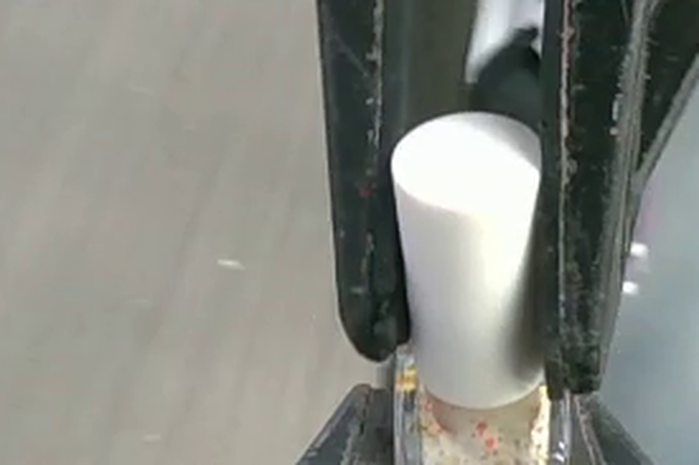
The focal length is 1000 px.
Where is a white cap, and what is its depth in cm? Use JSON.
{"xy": [466, 168], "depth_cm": 9.7}
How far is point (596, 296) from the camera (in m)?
0.10
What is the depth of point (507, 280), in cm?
10.1
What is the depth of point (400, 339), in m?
0.11
